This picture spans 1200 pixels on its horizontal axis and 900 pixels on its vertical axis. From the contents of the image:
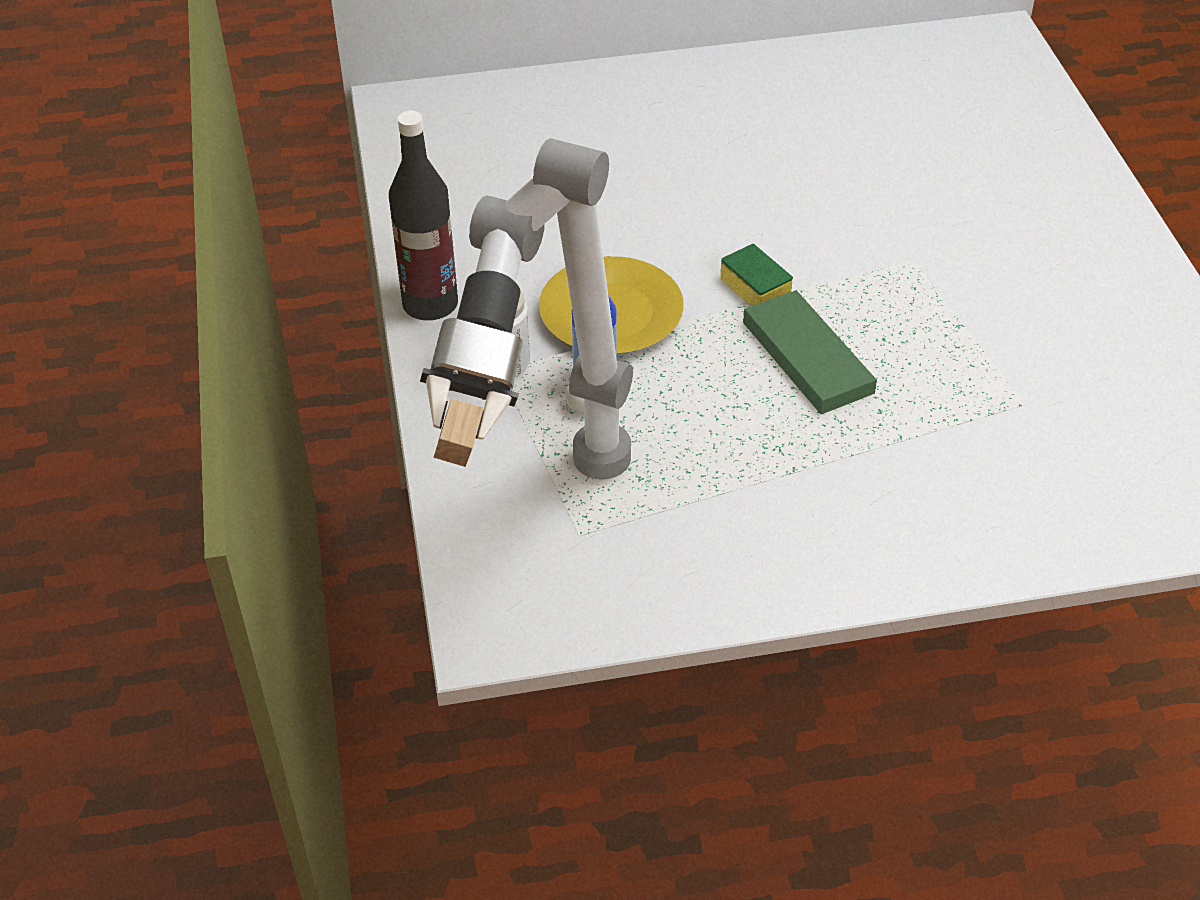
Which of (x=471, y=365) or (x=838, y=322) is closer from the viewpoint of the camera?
(x=471, y=365)

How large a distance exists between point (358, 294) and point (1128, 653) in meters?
1.78

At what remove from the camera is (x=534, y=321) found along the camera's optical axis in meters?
2.23

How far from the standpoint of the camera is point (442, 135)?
251.9 centimetres

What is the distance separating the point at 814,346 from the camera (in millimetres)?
2156

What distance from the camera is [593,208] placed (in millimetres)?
1688

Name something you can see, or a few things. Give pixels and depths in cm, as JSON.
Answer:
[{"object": "block", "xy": [458, 432], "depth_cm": 154.9}, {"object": "sponge", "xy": [754, 275], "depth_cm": 223.5}]

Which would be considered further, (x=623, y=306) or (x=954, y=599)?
(x=623, y=306)

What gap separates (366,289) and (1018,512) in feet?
6.67

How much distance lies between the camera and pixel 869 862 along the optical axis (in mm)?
2728

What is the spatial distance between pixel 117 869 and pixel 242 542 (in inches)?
47.57

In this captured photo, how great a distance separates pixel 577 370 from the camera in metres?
1.94

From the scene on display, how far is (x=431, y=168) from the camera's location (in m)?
2.10

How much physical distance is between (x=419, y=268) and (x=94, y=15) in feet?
8.91

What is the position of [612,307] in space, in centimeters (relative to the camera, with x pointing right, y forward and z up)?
(1.5, 206.0, 17.6)

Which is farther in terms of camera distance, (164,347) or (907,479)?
(164,347)

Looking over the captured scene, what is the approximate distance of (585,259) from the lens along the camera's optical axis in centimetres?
173.9

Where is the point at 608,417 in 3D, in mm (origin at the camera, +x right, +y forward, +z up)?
(10, 1977, 38)
